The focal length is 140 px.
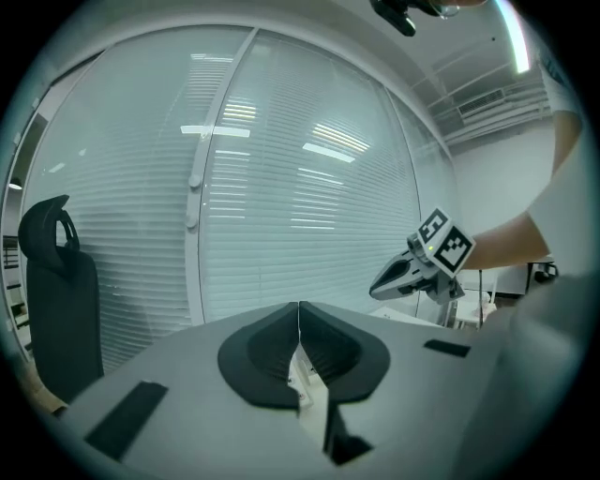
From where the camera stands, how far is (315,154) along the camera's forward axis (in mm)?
447

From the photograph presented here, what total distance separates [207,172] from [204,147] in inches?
3.11

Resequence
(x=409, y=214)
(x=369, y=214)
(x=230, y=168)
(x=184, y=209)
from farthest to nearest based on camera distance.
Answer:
(x=409, y=214) → (x=369, y=214) → (x=230, y=168) → (x=184, y=209)

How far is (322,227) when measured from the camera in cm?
44.7

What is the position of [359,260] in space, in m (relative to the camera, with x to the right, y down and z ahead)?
(0.225, 0.083, 0.509)

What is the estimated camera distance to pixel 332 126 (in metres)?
0.487

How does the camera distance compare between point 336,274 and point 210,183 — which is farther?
point 336,274

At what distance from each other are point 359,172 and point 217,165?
1.688 ft

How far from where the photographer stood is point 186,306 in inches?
11.10

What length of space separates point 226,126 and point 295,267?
1.578ft

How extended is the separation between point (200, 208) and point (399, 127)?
132.8 cm

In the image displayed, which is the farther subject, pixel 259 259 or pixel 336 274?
pixel 336 274

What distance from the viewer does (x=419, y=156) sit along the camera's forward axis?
2.775ft

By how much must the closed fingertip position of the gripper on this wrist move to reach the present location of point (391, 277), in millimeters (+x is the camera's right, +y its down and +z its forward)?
(177, 25, 143)

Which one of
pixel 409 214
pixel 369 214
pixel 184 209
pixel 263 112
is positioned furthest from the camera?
pixel 409 214

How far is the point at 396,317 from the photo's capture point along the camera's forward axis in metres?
0.442

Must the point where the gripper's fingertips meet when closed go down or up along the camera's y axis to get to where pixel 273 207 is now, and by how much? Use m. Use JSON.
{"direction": "up", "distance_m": 0.140}

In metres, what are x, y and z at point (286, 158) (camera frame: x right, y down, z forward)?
(-0.043, -0.248, 0.405)

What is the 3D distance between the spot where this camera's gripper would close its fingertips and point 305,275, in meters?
0.317

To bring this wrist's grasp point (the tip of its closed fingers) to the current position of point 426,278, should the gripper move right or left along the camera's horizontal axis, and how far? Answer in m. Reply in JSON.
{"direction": "right", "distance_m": 0.197}

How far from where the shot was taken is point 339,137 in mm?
497

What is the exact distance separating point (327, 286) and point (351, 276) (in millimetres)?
106

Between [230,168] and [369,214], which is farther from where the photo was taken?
[369,214]

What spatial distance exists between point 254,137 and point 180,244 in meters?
0.366

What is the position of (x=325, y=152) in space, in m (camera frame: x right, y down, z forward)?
(0.093, -0.315, 0.465)

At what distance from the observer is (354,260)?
0.499 meters

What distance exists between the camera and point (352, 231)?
49.6 centimetres
